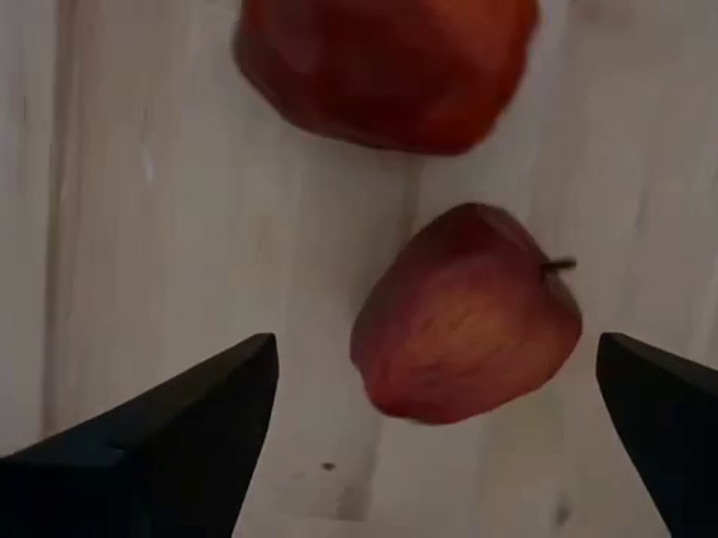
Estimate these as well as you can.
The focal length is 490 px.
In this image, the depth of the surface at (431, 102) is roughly 136 mm.
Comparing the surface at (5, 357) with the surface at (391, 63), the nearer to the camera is the surface at (391, 63).
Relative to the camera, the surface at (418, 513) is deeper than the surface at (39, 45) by 38 mm.
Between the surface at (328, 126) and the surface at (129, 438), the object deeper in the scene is the surface at (328, 126).
